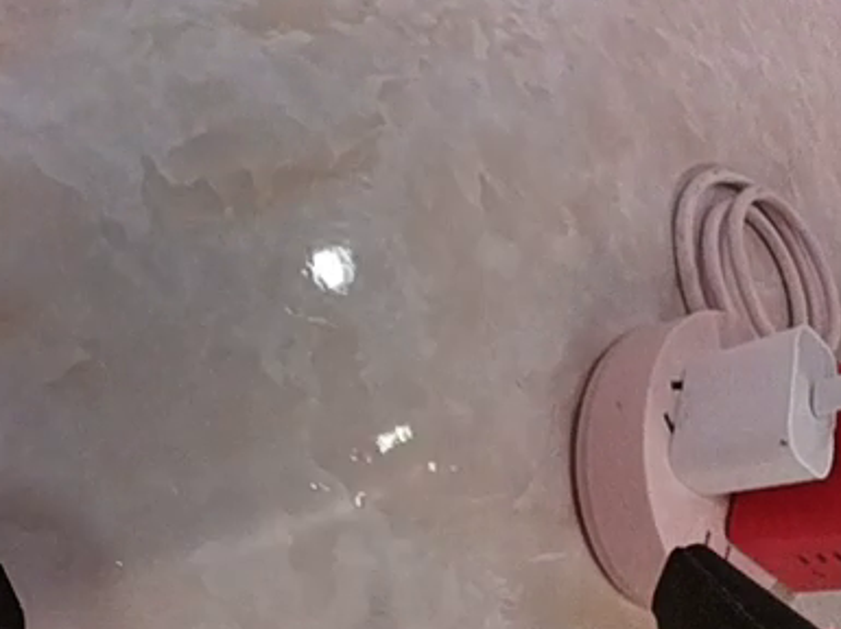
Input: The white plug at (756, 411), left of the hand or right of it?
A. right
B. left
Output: A
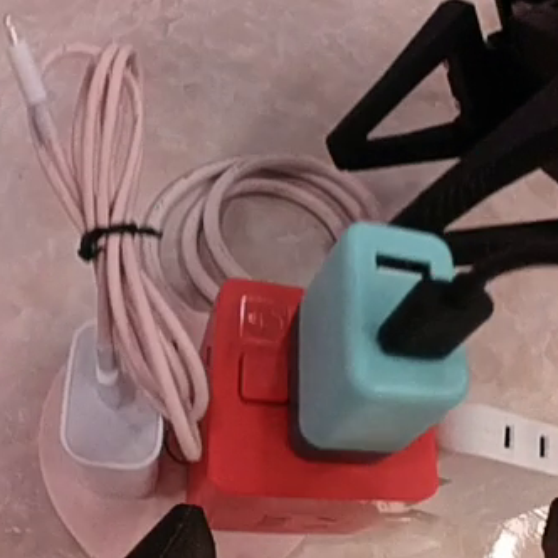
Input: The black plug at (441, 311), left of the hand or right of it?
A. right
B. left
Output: A
